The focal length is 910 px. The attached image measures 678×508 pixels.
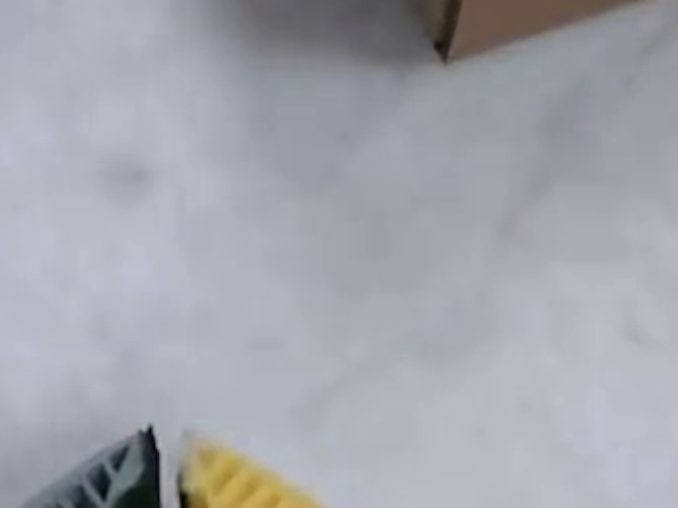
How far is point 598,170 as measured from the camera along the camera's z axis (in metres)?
0.165

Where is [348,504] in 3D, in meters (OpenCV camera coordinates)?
(0.002, 0.042, 0.153)

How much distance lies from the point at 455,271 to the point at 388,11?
5.0 centimetres

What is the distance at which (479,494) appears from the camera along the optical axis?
0.500 feet

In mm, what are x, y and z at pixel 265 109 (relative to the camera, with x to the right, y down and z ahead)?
(-14, -27, 170)

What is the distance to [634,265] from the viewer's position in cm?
16.2

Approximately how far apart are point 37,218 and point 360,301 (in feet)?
0.204

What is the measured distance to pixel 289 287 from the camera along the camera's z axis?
16.2cm

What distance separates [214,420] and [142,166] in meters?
0.049

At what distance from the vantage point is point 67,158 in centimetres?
16.9

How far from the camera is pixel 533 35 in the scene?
0.171 meters

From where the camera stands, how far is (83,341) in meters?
0.161

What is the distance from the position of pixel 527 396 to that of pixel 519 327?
1.2 cm

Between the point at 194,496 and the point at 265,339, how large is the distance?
47 mm

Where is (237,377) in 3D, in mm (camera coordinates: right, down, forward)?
(-18, 22, 159)

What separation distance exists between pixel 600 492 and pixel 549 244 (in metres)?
0.042

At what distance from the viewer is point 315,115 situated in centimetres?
16.9

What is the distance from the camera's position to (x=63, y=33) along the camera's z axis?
0.574 ft
